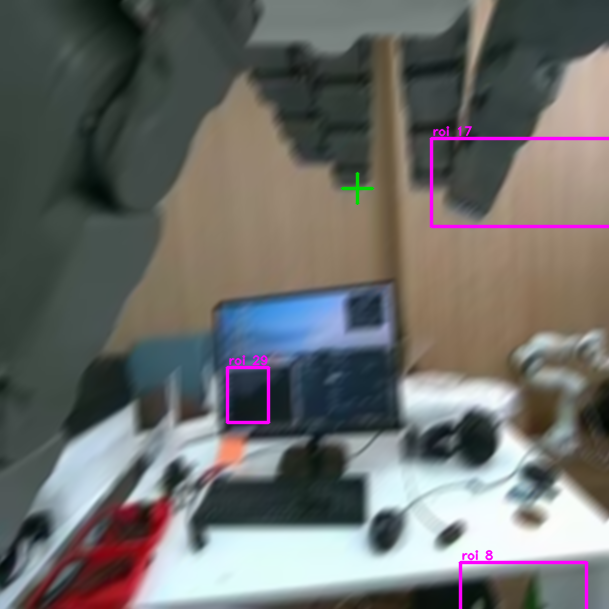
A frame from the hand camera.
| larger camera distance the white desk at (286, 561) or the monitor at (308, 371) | The monitor |
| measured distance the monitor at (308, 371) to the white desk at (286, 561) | 406 millimetres |
